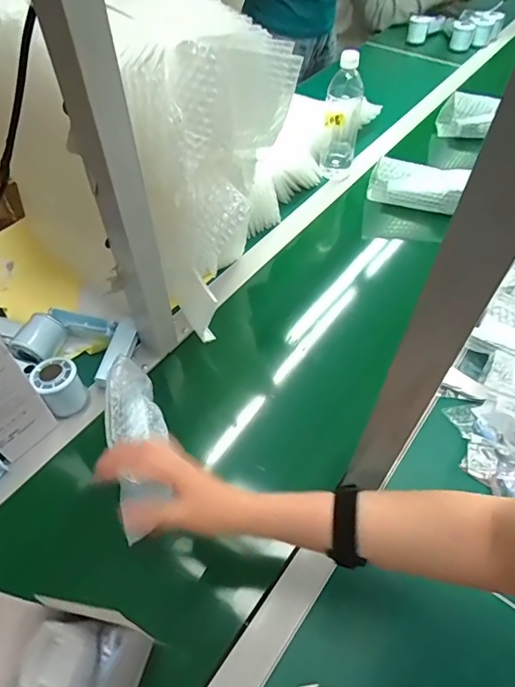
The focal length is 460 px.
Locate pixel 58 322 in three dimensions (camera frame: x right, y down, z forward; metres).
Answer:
(-0.278, -0.029, 0.645)

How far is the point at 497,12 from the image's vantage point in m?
1.308

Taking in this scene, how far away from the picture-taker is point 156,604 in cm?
73.1

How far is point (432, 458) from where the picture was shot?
1.902 feet

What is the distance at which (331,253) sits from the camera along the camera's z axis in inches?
44.42

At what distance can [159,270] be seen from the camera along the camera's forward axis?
1.865ft

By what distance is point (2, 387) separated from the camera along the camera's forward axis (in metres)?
0.494

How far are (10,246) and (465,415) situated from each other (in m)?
0.739

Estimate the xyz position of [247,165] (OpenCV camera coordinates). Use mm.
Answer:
(-12, -226, 589)

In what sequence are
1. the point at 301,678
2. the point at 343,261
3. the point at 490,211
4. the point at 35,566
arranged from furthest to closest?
1. the point at 343,261
2. the point at 35,566
3. the point at 301,678
4. the point at 490,211

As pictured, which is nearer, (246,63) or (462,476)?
(246,63)

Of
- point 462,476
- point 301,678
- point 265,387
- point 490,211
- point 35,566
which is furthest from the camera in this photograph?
point 265,387

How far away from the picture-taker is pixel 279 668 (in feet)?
1.462

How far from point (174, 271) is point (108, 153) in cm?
18.9

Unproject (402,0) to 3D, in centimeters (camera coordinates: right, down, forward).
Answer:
(42.9, -101.6, 138.0)

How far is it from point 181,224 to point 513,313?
1.494ft

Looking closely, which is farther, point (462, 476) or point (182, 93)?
point (462, 476)

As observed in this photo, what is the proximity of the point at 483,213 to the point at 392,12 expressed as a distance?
4.764 feet

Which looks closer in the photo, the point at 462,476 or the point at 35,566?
the point at 462,476

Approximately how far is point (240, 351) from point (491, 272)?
670 mm

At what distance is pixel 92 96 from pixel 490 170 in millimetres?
310

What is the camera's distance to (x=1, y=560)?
0.664 meters

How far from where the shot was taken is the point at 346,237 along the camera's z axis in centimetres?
110.4
